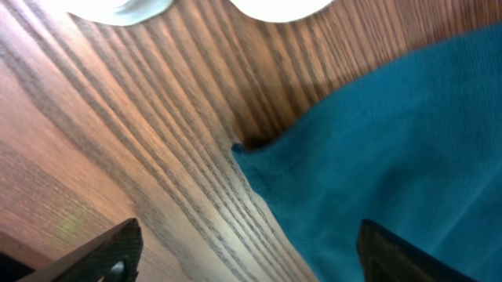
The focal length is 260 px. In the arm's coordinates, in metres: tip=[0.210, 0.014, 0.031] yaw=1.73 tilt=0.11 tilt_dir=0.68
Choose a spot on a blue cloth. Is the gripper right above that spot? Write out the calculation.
Blue cloth: pixel (387, 157)
Going straight down, the gripper lands at: (244, 166)
Error right in the picture: about 0.076 m
Error up in the picture: about 0.002 m
Picture right, in the arm's axes = (cos(yaw), sin(yaw)) = (cos(1.73), sin(1.73)) = (-0.159, 0.987)
Picture up, in the arm's axes = (-sin(yaw), cos(yaw)) = (-0.987, -0.159)
Move = error right * picture right + error up * picture up = 0.076 * (-0.159, 0.987) + 0.002 * (-0.987, -0.159) = (-0.014, 0.075) m
New position = tip + move = (0.210, 0.014) + (-0.014, 0.075) = (0.196, 0.089) m
Distance to move = sqrt((-0.014)^2 + 0.075^2) = 0.076 m
Lined up (within 0.02 m)? 0.076 >= 0.02, so no
